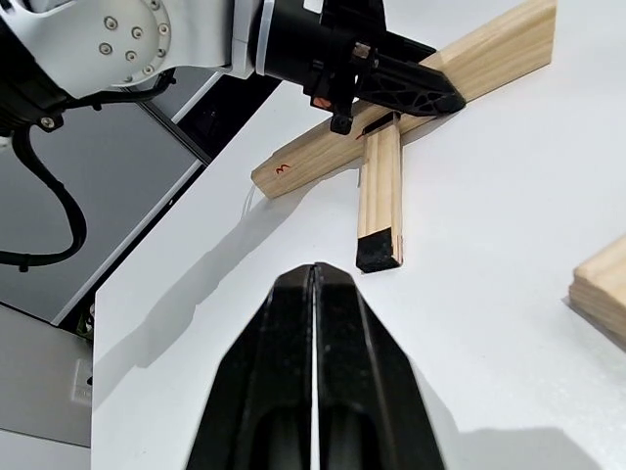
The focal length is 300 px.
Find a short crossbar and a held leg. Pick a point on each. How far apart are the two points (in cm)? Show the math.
Short crossbar: at (379, 191), depth ≈ 20.3 cm
Held leg: at (480, 55), depth ≈ 19.2 cm
Difference across the image ≈ 10.7 cm
Depth difference = 20.3 - 19.2 = 1.1 cm
Distance = √(difference across the image² + depth difference²) = √(10.7² + 1.1²) = 10.8 cm
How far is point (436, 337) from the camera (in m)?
0.141
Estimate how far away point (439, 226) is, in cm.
17.4
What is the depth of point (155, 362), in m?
0.280
